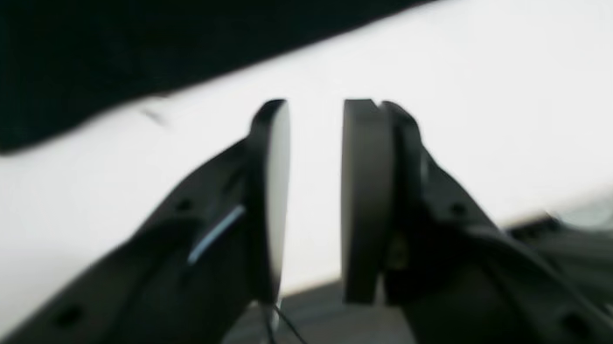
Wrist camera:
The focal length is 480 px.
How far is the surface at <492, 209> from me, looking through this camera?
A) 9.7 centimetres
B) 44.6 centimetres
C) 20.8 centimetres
C) 20.8 centimetres

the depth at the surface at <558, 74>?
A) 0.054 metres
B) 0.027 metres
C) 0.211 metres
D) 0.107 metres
C) 0.211 metres

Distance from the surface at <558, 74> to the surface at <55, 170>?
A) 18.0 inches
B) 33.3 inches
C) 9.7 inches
C) 9.7 inches

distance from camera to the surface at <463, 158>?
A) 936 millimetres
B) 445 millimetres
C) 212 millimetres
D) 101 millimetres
C) 212 millimetres

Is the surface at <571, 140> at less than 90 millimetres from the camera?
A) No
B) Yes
A) No

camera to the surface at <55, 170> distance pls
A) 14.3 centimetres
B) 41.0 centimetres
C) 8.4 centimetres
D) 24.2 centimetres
D) 24.2 centimetres

